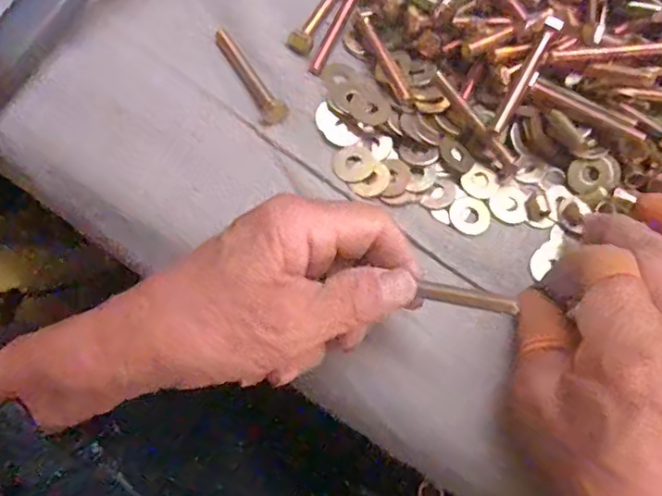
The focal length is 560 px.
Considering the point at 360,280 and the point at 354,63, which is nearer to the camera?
the point at 360,280

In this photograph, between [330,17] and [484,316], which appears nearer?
[484,316]

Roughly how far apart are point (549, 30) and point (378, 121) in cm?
9.6

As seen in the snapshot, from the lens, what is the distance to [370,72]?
317mm

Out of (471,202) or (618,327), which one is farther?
(471,202)

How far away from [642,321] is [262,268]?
0.135m

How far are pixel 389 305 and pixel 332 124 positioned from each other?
0.119 meters

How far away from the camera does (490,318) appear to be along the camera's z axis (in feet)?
0.875

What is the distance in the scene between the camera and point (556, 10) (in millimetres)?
296

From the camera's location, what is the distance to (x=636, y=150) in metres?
0.285

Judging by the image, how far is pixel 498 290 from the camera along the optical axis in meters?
0.268

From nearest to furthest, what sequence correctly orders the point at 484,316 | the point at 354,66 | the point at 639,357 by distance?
the point at 639,357 < the point at 484,316 < the point at 354,66

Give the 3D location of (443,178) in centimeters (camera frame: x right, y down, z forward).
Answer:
(5.8, -3.6, 28.9)

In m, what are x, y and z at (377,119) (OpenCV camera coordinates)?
(0.024, -0.067, 0.294)

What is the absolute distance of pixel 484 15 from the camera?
30.7 cm

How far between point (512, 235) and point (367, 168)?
8.2cm

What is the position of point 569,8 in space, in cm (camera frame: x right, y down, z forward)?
(12.7, -12.7, 29.6)

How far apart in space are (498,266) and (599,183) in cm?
7.0

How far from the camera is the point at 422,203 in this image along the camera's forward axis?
286 millimetres

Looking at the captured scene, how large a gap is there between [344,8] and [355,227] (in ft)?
0.544

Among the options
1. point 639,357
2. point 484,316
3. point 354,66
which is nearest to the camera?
point 639,357

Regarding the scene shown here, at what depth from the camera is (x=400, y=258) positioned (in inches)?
9.00

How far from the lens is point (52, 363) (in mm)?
208
